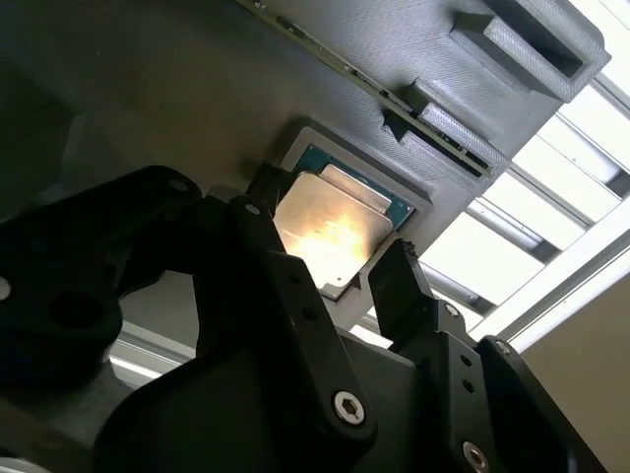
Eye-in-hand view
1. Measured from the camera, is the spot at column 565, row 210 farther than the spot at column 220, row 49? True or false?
true
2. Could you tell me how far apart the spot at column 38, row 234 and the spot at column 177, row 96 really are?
about 0.080 metres
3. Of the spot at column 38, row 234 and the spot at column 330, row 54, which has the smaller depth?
the spot at column 38, row 234
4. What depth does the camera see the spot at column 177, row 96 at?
about 0.134 metres
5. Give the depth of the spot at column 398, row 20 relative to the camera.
about 0.122 metres
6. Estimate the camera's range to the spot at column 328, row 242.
about 0.154 metres
